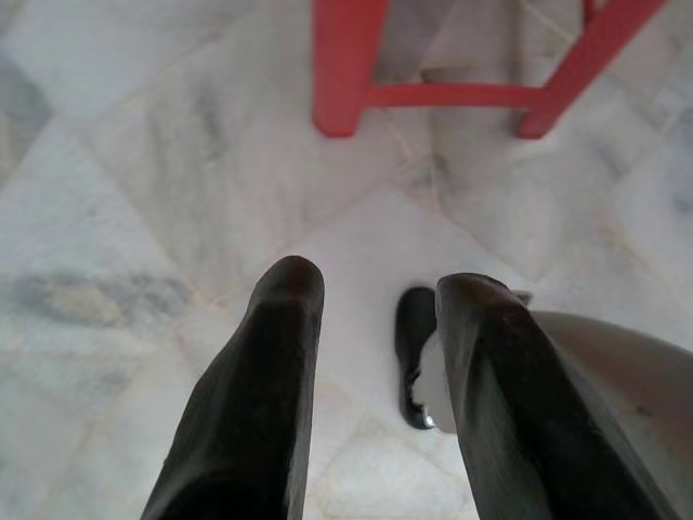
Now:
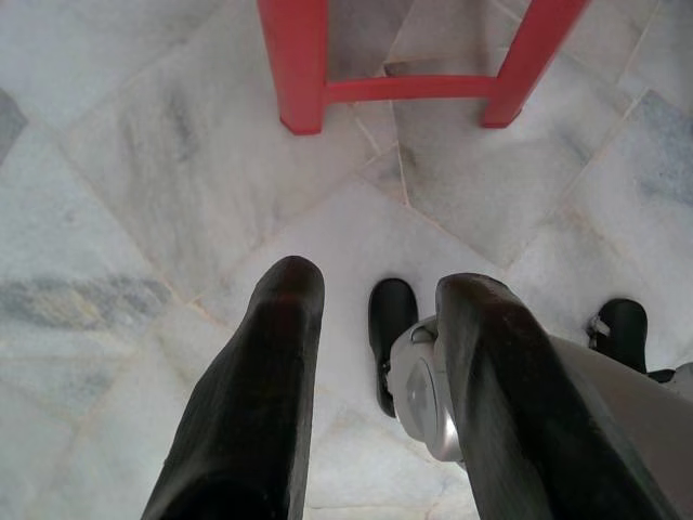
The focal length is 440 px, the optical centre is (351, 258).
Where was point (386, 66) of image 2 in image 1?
[423, 72]
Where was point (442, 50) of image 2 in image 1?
[479, 58]
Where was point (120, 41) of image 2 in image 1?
[152, 35]
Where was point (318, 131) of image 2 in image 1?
[351, 135]
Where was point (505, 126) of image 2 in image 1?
[540, 137]
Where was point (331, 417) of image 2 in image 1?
[352, 426]
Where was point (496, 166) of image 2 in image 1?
[529, 177]
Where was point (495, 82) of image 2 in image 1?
[539, 93]
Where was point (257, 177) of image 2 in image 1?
[286, 178]
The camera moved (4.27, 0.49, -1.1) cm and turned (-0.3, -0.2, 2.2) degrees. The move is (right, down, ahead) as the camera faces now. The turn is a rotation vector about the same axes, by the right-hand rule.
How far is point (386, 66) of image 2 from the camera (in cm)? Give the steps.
Match in image 1: (423, 72)
Lens distortion: small
Corrected for the turn = (423, 72) rotated by (0.3, 0.2, -2.2) degrees = (417, 67)
Parallax in x = 417 - 386 = 31 px
Pixels from centre = 417 - 351 = 66 px
Depth = (focal length × move right - pixels from centre × move ahead) / parallax = (440 × 4.27 - 66 × (-1.1)) / 31 = (1878.8 - (-72.6)) / 31 = 1951.4 / 31 = 62.9 cm
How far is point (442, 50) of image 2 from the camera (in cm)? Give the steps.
Match in image 1: (479, 58)
Lens distortion: small
Corrected for the turn = (479, 58) rotated by (0.3, 0.2, -2.2) degrees = (473, 50)
Parallax in x = 473 - 442 = 31 px
Pixels from centre = 473 - 351 = 122 px
Depth = (focal length × move right - pixels from centre × move ahead) / parallax = (440 × 4.27 - 122 × (-1.1)) / 31 = (1878.8 - (-134.2)) / 31 = 2013 / 31 = 64.9 cm
